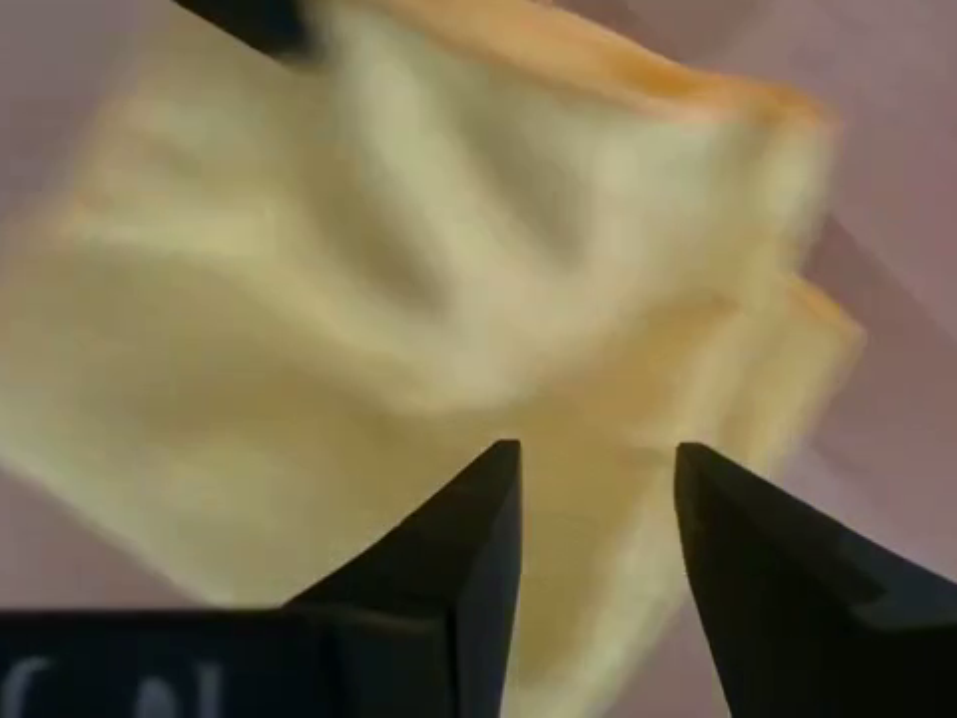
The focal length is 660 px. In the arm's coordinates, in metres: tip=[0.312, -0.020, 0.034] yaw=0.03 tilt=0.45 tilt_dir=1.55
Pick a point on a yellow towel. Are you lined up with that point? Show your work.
Yellow towel: at (413, 300)
Spot straight below the gripper: (589, 456)
Gap right in the picture ≈ -0.041 m
Gap up in the picture ≈ 0.035 m
Picture right, in the arm's axes = (cos(yaw), sin(yaw)) = (cos(0.03), sin(0.03)) = (1.000, 0.030)
Picture up, in the arm's axes = (-sin(yaw), cos(yaw)) = (-0.030, 1.000)
Move = gap right × picture right + gap up × picture up = -0.041 × (1.000, 0.030) + 0.035 × (-0.030, 1.000) = (-0.042, 0.034) m
Goal = tip + move = (0.312, -0.020) + (-0.042, 0.034) = (0.270, 0.014) m
Length of the move = √((-0.042)² + 0.034²) = 0.054 m
Lined up (within 0.02 m)? 0.054 ≥ 0.02, so no
